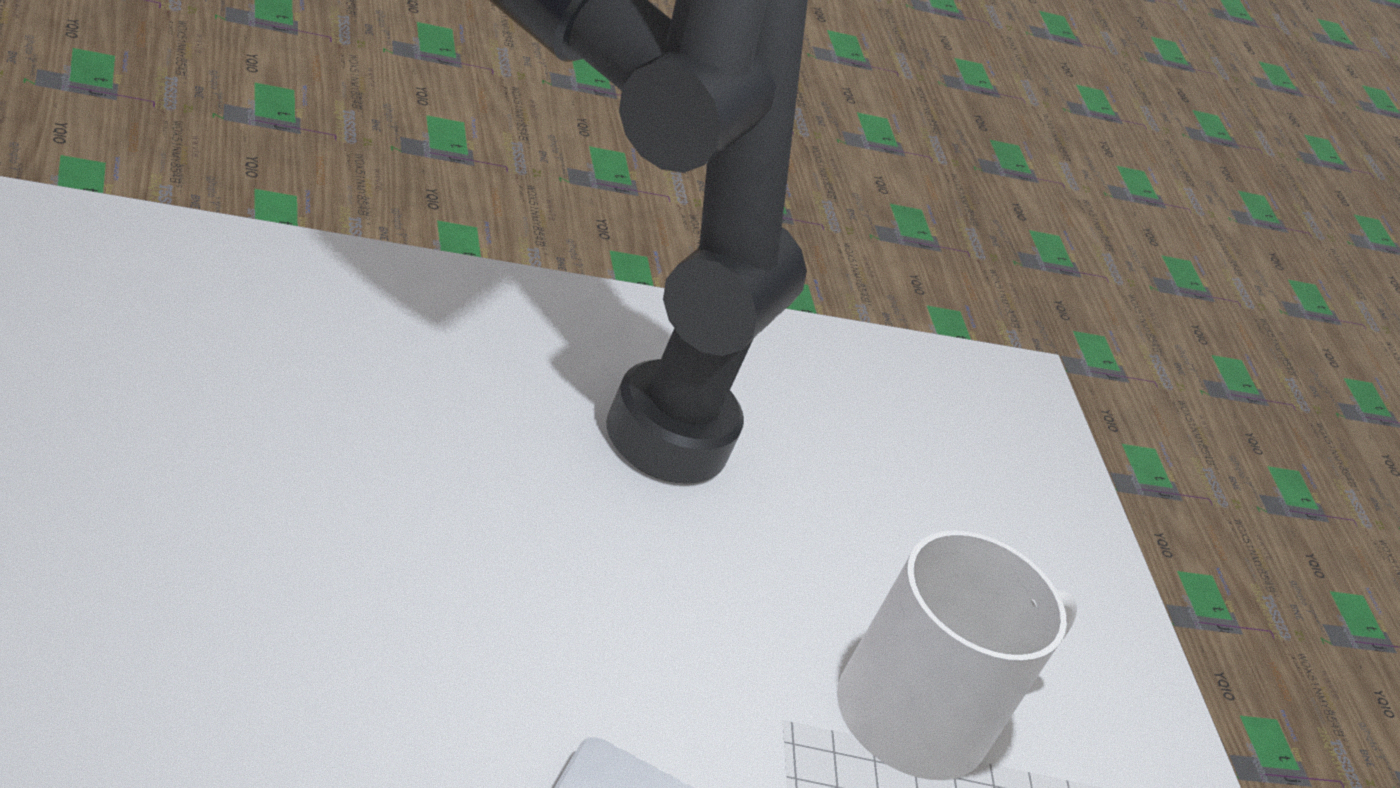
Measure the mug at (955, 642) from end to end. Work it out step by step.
Actual span ≈ 12.9 cm
Edge pixels: (878, 758), (1017, 551)
Span in pixels = sqrt((1017 - 878)^2 + (758 - 551)^2) = 249 px
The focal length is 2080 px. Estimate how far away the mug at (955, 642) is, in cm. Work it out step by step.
Distance = focal length * actual span / span in pixels = 2080 * 12.9 / 249 = 107.8 cm
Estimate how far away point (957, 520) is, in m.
1.24
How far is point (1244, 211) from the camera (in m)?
3.32
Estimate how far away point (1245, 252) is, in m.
3.22
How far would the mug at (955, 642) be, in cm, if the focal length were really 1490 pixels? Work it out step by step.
Distance = focal length * actual span / span in pixels = 1490 * 12.9 / 249 = 77.2 cm
